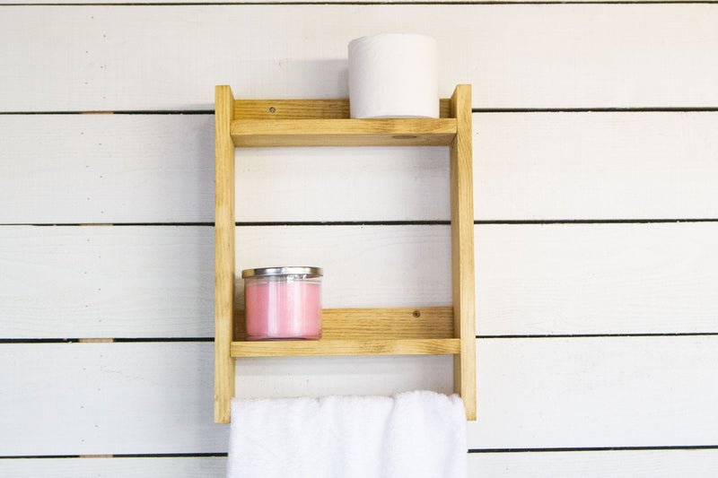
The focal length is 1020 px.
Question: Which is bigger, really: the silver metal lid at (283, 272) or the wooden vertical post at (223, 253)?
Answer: Probably the wooden vertical post.

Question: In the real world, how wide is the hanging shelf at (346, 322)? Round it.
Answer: About 0.3 meters.

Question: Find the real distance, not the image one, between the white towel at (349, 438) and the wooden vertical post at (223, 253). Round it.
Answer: Approximately 0.3 meters.

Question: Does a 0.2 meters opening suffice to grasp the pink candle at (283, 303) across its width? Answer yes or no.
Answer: yes

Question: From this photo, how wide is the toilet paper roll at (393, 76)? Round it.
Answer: About 0.1 meters across.

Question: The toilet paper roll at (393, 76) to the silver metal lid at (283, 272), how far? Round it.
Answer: That's roughly 0.3 meters.

